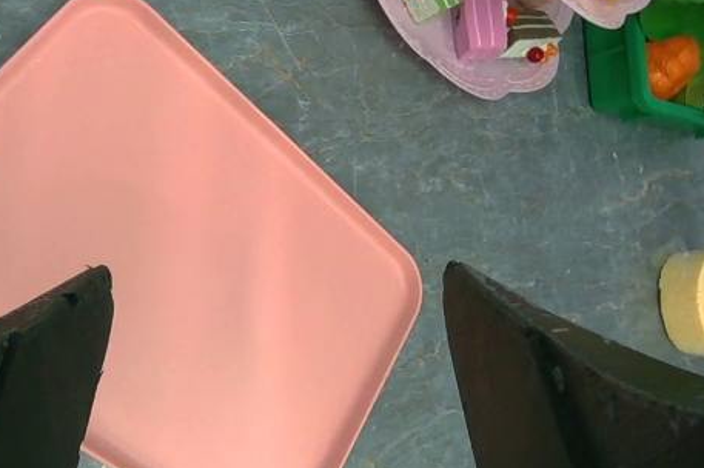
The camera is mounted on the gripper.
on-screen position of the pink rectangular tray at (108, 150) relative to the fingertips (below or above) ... above
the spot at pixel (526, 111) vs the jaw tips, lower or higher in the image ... higher
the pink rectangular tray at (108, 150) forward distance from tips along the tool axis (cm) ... 16.8
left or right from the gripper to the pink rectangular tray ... left
